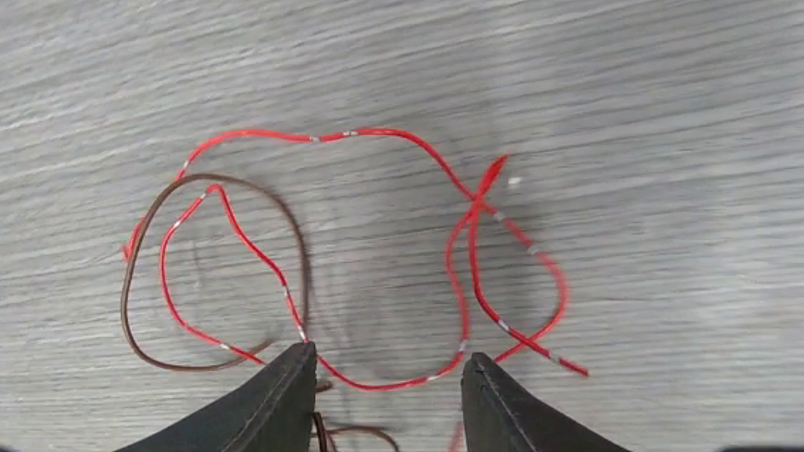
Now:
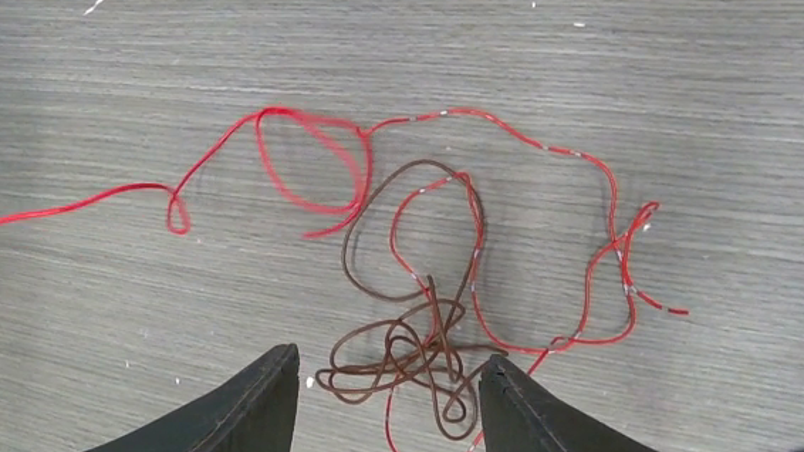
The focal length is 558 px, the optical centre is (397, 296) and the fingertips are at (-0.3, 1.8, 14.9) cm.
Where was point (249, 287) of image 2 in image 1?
[68, 384]
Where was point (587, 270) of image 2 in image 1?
[452, 263]
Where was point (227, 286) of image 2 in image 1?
[45, 388]
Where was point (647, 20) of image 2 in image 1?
out of view
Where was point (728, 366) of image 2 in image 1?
[680, 347]
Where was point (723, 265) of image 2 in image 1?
[640, 206]
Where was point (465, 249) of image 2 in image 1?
[290, 275]
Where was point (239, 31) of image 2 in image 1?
out of view
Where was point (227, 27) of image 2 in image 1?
out of view
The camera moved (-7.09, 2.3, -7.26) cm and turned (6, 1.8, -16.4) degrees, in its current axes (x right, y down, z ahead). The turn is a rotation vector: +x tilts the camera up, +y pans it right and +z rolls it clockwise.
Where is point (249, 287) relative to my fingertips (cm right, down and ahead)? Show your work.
Same point in image 1: (68, 384)
Lens distortion: small
Corrected for the turn = (68, 384) rotated by (-6, -1.8, 16.4) degrees = (19, 343)
Parallax in x = 19 - 249 = -230 px
Pixels from centre = 19 - 397 = -378 px
Depth = (focal length * move right - pixels from centre * move ahead) / parallax = (558 * (-7.09) - (-378) * (-7.26)) / (-230) = (-3956.22 - 2744.28) / (-230) = -6700.5 / (-230) = 29.1 cm
Right of the camera = (x - centre x) * depth / focal length = (249 - 397) * 29.1 / 558 = -7.7 cm
Down from the camera = (y - centre y) * depth / focal length = (287 - 296) * 29.1 / 558 = -0.5 cm
From the fingertips = (right, down, depth) - fingertips = (-7.7, -0.5, 29.1) - (-0.3, 1.8, 14.9) = (-7.4, -2.3, 14.2) cm
If I closed now, would that point be between the fingertips? no
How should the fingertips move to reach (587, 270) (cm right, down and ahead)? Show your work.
Same point in image 1: (452, 263)
Lens distortion: small
Corrected for the turn = (452, 263) rotated by (-6, -1.8, 16.4) degrees = (433, 335)
Parallax in x = 433 - 587 = -154 px
Pixels from centre = 433 - 397 = 36 px
Depth = (focal length * move right - pixels from centre * move ahead) / parallax = (558 * (-7.09) - 36 * (-7.26)) / (-154) = (-3956.22 - (-261.36)) / (-154) = -3694.86 / (-154) = 24.0 cm
Right of the camera = (x - centre x) * depth / focal length = (587 - 397) * 24.0 / 558 = 8.2 cm
Down from the camera = (y - centre y) * depth / focal length = (270 - 296) * 24.0 / 558 = -1.1 cm
From the fingertips = (right, down, depth) - fingertips = (8.2, -1.1, 24.0) - (-0.3, 1.8, 14.9) = (8.5, -2.9, 9.1) cm
If I closed now, would that point be between the fingertips? no
